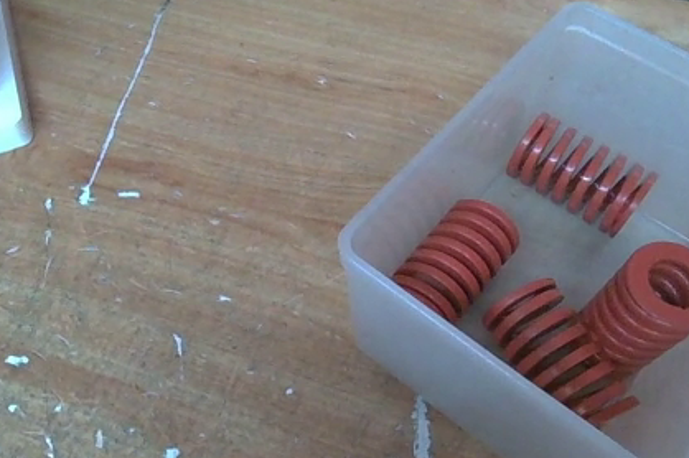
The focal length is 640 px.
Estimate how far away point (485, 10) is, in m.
0.338
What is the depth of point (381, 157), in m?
0.292
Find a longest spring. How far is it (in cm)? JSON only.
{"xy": [543, 336], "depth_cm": 22.1}
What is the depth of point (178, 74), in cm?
31.8
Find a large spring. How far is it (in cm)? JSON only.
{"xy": [597, 188], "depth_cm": 25.2}
